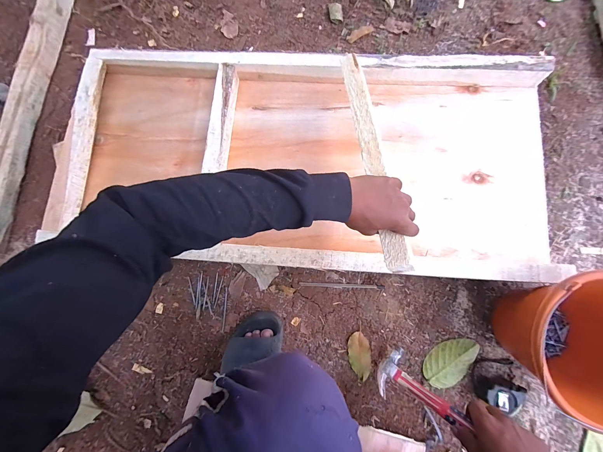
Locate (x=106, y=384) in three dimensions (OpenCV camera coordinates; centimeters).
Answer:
(-44.5, 36.2, 58.9)

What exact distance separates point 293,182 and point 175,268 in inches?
18.12

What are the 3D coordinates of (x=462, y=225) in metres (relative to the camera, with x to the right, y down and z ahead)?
(0.370, -0.001, 0.594)

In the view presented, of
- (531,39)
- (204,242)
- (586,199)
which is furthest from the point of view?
(531,39)

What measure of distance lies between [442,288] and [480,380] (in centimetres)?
20.1

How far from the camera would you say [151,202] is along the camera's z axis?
24.5cm

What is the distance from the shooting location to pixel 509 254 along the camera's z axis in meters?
0.57

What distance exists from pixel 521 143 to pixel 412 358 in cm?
54.9

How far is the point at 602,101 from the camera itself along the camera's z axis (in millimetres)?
691

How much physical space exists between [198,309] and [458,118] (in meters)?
0.76

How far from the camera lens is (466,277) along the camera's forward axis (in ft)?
1.69

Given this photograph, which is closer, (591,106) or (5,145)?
(5,145)

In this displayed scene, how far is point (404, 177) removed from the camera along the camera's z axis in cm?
62.0

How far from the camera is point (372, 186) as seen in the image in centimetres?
35.7

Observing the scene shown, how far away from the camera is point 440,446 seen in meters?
0.54

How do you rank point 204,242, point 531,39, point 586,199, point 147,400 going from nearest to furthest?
1. point 204,242
2. point 147,400
3. point 586,199
4. point 531,39

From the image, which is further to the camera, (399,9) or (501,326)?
(399,9)

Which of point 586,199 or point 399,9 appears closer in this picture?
point 586,199

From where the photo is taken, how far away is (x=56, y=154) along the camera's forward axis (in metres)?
0.62

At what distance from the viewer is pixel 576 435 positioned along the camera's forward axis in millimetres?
555

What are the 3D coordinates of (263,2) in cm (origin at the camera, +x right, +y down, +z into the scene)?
(-11.0, -64.9, 75.0)

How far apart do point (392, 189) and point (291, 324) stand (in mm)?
393

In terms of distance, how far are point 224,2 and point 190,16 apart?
106mm
